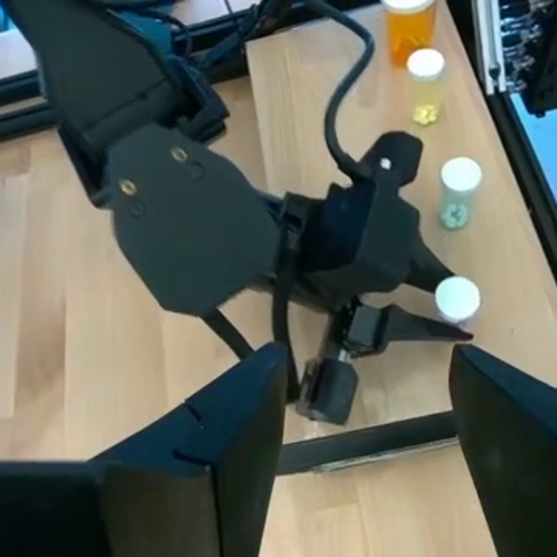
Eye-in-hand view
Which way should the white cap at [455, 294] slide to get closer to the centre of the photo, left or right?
left
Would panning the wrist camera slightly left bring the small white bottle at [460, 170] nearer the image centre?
no
